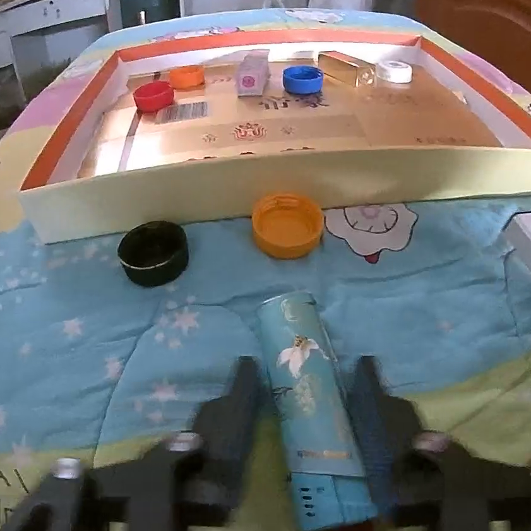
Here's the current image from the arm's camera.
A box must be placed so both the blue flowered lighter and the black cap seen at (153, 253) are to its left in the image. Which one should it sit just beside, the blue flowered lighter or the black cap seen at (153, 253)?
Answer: the blue flowered lighter
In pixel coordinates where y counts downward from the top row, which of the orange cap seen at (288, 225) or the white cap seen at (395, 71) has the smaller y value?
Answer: the white cap
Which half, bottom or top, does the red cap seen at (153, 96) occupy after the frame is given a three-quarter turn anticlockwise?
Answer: top
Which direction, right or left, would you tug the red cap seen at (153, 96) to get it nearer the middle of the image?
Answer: right
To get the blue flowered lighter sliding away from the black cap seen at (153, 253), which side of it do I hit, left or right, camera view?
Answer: left
